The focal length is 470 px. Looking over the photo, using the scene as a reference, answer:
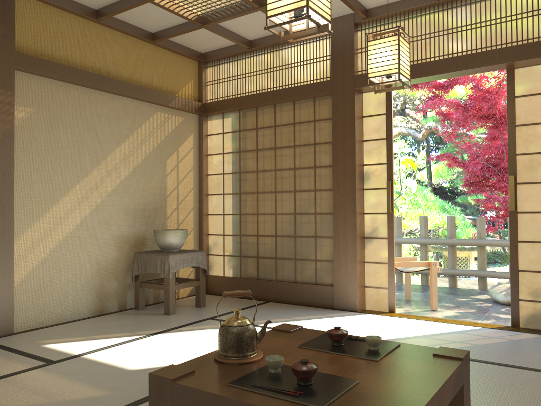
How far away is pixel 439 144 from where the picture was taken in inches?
401

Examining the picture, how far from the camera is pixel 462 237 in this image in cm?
998

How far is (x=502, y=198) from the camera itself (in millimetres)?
6418

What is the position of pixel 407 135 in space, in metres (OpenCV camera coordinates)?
(3.04, -1.49, 10.39)

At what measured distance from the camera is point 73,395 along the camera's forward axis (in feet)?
8.36

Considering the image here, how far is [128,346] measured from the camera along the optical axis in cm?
348

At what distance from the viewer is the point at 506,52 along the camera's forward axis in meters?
3.93

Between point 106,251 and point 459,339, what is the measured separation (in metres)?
3.35

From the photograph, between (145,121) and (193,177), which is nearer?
(145,121)

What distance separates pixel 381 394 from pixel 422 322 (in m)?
2.74

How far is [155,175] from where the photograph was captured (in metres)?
5.28

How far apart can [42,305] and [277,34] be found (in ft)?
10.9

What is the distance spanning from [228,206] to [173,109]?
4.36 ft

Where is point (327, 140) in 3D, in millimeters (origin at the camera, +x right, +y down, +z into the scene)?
(601, -663, 4959)

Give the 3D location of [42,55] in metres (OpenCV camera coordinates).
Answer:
(-2.05, -1.33, 4.21)

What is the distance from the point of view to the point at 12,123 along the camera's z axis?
3.90 meters

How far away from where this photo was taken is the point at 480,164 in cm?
704

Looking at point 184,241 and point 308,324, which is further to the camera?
point 184,241

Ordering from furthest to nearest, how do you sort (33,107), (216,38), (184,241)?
1. (216,38)
2. (184,241)
3. (33,107)

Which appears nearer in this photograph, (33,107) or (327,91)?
(33,107)

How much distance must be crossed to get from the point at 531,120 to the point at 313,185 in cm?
212

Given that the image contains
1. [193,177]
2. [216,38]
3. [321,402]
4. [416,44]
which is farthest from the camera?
[193,177]

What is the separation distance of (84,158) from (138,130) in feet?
2.45
